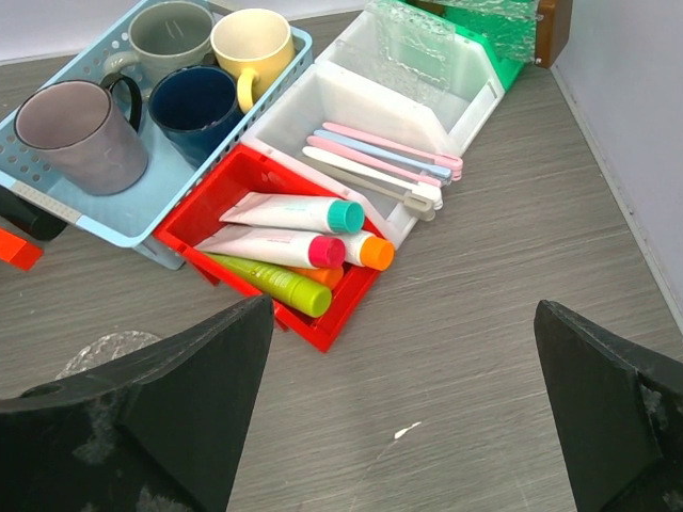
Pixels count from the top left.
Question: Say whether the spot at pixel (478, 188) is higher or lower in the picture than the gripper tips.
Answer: Higher

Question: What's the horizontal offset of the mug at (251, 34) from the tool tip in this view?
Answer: 164 mm to the left

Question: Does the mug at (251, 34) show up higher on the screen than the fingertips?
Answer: Yes

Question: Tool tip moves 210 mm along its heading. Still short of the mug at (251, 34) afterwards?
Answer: Yes

